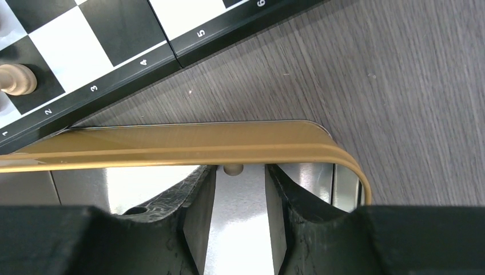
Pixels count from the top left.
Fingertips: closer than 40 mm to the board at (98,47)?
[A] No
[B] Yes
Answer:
[A] No
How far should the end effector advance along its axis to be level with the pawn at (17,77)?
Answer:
0.019 m
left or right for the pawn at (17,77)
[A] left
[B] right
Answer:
[A] left
